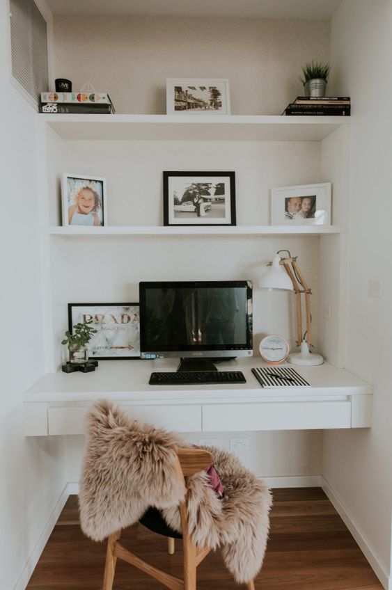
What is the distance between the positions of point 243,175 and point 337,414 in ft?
4.42

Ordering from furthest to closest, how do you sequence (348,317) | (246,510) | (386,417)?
(348,317) > (386,417) > (246,510)

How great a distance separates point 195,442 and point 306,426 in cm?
81

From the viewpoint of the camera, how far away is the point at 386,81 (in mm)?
1639

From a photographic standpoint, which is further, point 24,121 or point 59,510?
point 59,510

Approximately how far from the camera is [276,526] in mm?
2066

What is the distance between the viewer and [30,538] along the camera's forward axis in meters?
1.75

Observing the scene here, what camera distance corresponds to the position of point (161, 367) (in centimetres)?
213

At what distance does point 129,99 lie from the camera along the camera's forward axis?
2.21 m

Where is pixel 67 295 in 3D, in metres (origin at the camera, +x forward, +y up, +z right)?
(2.26, 0.00, -0.72)

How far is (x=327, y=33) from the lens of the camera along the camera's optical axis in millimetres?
2229

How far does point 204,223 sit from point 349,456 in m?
1.42

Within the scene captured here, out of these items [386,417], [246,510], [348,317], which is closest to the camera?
[246,510]

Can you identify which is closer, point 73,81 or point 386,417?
point 386,417

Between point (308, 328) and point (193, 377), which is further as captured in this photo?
point (308, 328)

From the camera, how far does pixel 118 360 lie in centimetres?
227

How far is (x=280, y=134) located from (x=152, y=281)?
3.44ft

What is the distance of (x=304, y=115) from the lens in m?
2.00

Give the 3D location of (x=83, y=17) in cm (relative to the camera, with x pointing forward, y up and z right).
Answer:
(216, 149, -60)

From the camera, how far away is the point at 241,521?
4.44 ft

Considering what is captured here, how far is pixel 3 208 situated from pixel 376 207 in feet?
5.00

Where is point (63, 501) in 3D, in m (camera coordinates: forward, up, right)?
(2.24, -1.15, -0.74)

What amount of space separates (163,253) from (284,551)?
1605mm
